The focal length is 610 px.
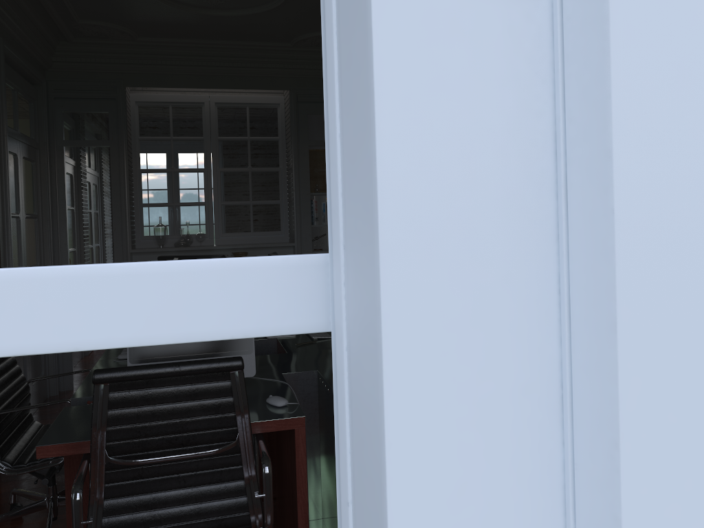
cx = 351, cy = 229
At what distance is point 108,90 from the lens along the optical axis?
212 inches

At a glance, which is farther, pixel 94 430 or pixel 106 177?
pixel 106 177

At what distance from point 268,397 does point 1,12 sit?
3.19m

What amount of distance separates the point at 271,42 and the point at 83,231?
10.2 feet

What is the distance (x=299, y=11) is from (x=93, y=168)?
14.8 feet

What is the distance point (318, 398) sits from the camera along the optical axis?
2786 mm

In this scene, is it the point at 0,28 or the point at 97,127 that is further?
the point at 97,127

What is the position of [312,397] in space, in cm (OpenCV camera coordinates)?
(-18, 76, 278)

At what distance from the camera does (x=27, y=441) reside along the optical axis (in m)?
2.83

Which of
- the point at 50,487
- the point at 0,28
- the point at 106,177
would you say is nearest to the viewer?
the point at 50,487

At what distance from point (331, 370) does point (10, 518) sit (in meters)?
1.58

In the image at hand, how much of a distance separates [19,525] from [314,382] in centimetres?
161

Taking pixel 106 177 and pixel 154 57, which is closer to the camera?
pixel 154 57

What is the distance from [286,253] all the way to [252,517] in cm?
412

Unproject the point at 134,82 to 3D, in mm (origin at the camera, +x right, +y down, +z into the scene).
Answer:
(-1945, -1315, 5441)

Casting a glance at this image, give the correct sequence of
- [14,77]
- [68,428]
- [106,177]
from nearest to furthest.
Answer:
[68,428] < [14,77] < [106,177]

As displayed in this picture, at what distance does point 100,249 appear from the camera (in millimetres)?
8135

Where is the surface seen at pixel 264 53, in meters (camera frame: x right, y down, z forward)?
(-0.81, -1.62, 5.60)

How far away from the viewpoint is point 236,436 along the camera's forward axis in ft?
6.16

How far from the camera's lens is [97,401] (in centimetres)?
172

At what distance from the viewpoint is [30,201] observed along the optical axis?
4.87 metres

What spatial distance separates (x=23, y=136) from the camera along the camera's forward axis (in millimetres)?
4629

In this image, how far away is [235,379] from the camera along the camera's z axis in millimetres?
1818
